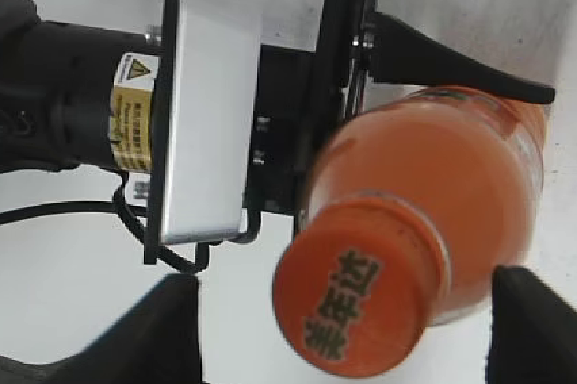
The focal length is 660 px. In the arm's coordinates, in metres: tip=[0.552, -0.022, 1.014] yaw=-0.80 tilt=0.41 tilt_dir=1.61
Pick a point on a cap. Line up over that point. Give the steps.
Cap: at (352, 304)
Spot straight below the gripper: (346, 322)
Gap right in the image ≈ 0.002 m
Gap up in the image ≈ 0.005 m
Image right, in the arm's axes = (cos(yaw), sin(yaw)) = (cos(-0.80), sin(-0.80)) = (0.697, -0.717)
Image up, in the arm's axes = (-sin(yaw), cos(yaw)) = (0.717, 0.697)
Move = gap right * image right + gap up * image up = 0.002 * (0.697, -0.717) + 0.005 * (0.717, 0.697) = (0.005, 0.002) m
New position = tip + move = (0.552, -0.022) + (0.005, 0.002) = (0.557, -0.020) m
Length of the move = sqrt(0.005^2 + 0.002^2) = 0.005 m
Lined up to begin with (within 0.02 m)? 0.005 < 0.02, so yes
